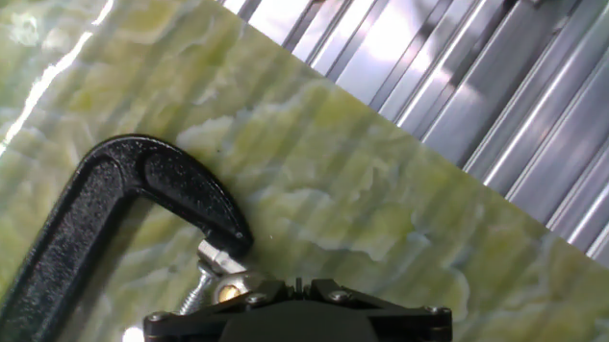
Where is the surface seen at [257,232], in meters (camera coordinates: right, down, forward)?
(-0.036, 0.047, 0.335)

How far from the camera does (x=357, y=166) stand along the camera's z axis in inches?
13.02

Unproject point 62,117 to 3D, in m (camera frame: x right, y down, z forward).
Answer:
(-0.183, -0.040, 0.330)

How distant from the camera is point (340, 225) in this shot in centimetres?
33.4

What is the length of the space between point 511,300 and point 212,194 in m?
0.24

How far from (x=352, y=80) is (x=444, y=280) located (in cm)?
16.9

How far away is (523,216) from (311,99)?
18.4cm

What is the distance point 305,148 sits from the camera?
33.0 centimetres

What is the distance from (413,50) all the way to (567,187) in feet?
0.52

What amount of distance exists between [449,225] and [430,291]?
0.175 feet

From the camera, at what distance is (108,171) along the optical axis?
317mm

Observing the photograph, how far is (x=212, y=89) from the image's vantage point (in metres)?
0.33

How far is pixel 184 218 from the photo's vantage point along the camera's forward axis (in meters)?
0.32

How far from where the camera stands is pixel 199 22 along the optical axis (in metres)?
0.32

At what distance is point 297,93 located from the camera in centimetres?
32.7

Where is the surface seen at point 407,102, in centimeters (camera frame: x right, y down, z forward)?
(7.8, -5.2, 32.8)

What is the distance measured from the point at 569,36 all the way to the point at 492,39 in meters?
0.06

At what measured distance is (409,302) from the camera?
33.7cm
